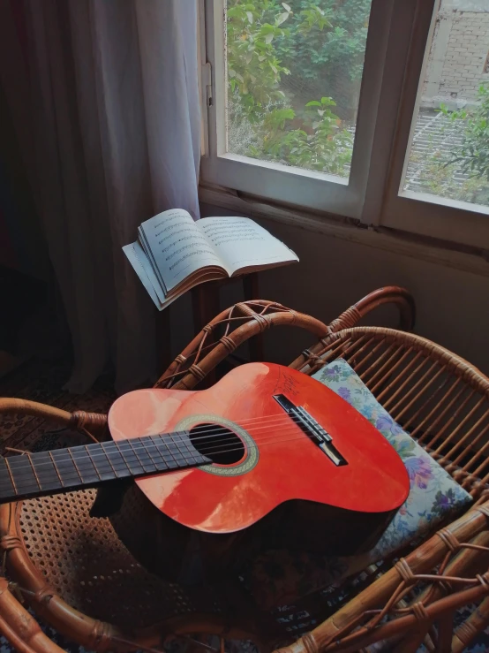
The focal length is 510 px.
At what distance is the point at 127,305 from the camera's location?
141 centimetres

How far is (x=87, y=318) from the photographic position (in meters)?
1.53

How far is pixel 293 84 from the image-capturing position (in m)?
1.22

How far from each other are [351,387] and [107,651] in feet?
1.87

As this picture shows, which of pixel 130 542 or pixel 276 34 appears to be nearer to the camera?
pixel 130 542

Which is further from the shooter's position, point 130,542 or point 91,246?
point 91,246

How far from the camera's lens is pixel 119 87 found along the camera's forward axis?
1.20m

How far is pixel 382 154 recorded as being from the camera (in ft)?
3.63

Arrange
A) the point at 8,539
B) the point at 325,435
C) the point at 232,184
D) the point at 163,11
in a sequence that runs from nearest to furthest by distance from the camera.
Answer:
the point at 8,539
the point at 325,435
the point at 163,11
the point at 232,184

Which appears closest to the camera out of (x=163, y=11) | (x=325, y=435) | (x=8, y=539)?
(x=8, y=539)

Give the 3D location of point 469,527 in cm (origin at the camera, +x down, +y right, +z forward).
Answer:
(24, 27, 62)

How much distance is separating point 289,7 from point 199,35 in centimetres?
24

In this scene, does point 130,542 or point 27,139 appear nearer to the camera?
point 130,542

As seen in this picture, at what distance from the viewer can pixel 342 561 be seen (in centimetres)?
72

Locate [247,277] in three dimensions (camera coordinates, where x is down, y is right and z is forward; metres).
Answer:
(-0.12, 0.01, 1.25)

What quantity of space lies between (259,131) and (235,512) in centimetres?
100

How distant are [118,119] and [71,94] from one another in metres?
0.18

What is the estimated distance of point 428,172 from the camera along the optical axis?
1.10 meters

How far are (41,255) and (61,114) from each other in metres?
0.53

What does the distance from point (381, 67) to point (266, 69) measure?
31 centimetres

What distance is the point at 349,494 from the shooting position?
0.69 meters

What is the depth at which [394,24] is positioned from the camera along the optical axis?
3.26 ft

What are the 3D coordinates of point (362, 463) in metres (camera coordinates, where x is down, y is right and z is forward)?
(0.20, 0.17, 0.75)
